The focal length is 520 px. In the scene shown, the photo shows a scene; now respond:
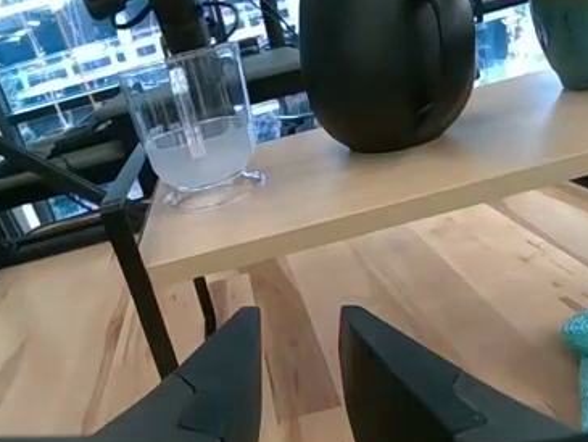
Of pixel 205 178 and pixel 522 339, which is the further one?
pixel 522 339

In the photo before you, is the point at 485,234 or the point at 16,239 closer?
the point at 485,234

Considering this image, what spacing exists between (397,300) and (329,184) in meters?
0.188

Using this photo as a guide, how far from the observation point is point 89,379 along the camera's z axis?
0.426 meters

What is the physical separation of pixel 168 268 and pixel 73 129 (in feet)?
3.835

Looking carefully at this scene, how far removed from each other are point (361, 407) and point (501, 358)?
0.983 ft

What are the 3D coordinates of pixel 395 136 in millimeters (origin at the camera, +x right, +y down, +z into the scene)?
(58, -49, 311)

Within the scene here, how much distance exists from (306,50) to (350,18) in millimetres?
38

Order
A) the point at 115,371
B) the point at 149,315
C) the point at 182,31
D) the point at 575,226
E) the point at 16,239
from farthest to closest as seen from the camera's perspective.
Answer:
the point at 16,239 → the point at 182,31 → the point at 575,226 → the point at 115,371 → the point at 149,315

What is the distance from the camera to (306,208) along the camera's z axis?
0.267 m

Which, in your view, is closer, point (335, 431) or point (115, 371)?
point (335, 431)

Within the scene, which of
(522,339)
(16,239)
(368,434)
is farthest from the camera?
(16,239)

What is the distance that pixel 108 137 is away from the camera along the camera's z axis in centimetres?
111.8

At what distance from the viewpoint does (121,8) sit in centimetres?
54.9

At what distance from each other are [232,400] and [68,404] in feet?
1.302

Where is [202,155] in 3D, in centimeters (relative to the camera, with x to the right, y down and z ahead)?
(-5.3, -3.7, 29.9)

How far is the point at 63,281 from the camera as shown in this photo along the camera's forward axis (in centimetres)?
63.9

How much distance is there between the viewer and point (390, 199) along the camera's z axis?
256 millimetres

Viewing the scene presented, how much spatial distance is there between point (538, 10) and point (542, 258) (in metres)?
0.206

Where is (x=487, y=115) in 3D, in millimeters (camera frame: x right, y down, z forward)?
(126, -69, 355)

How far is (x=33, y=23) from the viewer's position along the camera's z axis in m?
3.327

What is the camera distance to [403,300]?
0.444m

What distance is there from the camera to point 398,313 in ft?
1.402
